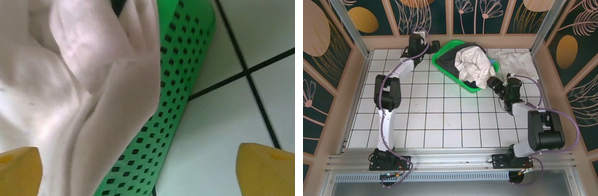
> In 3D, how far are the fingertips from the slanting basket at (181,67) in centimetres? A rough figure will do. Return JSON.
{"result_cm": 9}
